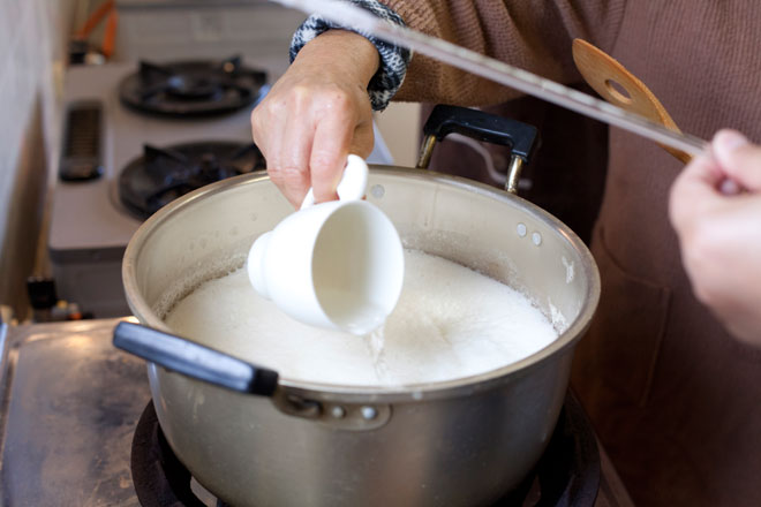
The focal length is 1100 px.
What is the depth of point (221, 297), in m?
1.040
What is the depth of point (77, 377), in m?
1.079
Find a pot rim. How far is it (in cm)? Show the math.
Position in the image: (399, 390)
Endpoints: (122, 262), (589, 320)
Size in pixels = √((589 - 122)² + (320 - 262)²) = 471 px
Physical size ≈ 33.6 cm
Distance = focal length · physical size / size in pixels = 1100 · 33.6 / 471 = 78.5 cm
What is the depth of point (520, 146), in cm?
98.1
